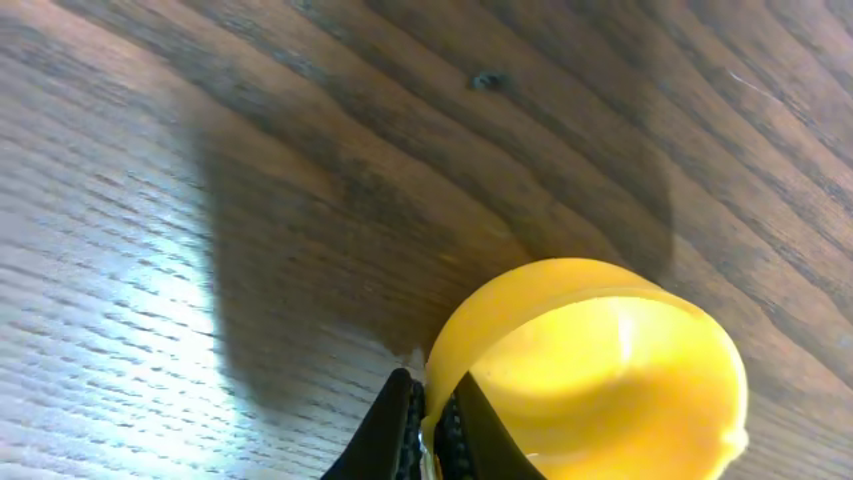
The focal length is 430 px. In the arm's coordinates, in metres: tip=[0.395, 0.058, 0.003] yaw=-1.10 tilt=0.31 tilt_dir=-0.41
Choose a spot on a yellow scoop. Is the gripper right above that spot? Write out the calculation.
Yellow scoop: pixel (605, 366)
Where the gripper would land: (415, 365)
Gap right in the picture: about 0.044 m
Gap up in the picture: about 0.001 m
Picture right, in the arm's axes = (cos(yaw), sin(yaw)) = (cos(-1.10), sin(-1.10)) = (0.454, -0.891)
Picture up, in the arm's axes = (-sin(yaw), cos(yaw)) = (0.891, 0.454)
Move = gap right * picture right + gap up * picture up = 0.044 * (0.454, -0.891) + 0.001 * (0.891, 0.454) = (0.021, -0.039) m
Goal = tip + move = (0.395, 0.058) + (0.021, -0.039) = (0.416, 0.019) m
Distance to move = sqrt(0.021^2 + (-0.039)^2) = 0.044 m
Lined up (within 0.02 m)? 0.044 >= 0.02, so no
